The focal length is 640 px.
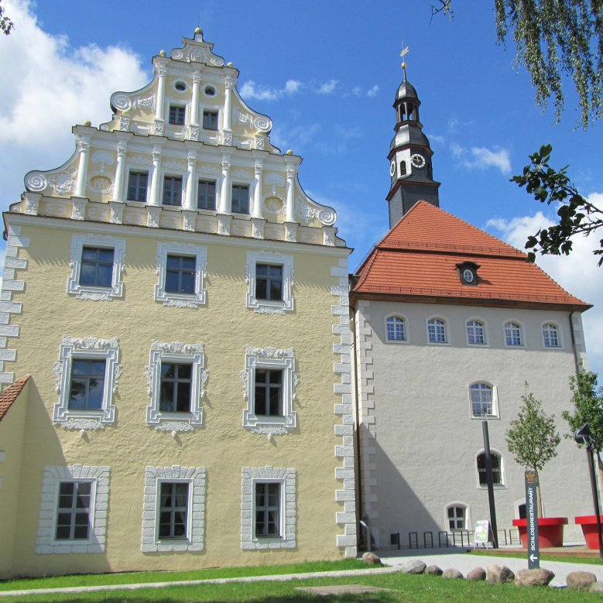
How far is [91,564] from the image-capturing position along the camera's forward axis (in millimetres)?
14898

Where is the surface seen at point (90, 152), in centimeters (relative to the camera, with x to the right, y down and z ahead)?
(-594, -419, 1811)

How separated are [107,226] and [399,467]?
12314 millimetres

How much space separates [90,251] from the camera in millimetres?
17359

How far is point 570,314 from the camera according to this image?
25.3 metres

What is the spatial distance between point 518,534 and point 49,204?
18017 mm

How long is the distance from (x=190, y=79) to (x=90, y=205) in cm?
527

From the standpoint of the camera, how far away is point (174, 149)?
18.7 m

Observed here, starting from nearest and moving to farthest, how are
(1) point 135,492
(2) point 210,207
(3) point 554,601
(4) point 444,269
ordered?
(3) point 554,601 < (1) point 135,492 < (2) point 210,207 < (4) point 444,269

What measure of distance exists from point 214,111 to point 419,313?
10284 millimetres

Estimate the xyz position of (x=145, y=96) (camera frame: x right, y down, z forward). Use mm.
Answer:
(-4655, -6137, 19203)

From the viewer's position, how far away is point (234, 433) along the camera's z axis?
55.1 feet

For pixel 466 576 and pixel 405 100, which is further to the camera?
pixel 405 100

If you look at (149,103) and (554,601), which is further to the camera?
(149,103)

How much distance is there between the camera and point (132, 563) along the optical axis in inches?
596

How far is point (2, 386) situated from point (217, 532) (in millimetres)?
6350

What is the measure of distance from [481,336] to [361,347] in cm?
495

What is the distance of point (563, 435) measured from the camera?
23.3 meters

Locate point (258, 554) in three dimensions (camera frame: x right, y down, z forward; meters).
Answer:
(-1.06, 6.32, 16.03)

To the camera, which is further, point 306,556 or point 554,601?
point 306,556

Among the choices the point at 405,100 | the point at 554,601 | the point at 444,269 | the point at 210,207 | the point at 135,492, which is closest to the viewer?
the point at 554,601

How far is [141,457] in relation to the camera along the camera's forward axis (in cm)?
1593

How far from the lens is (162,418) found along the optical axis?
1639cm
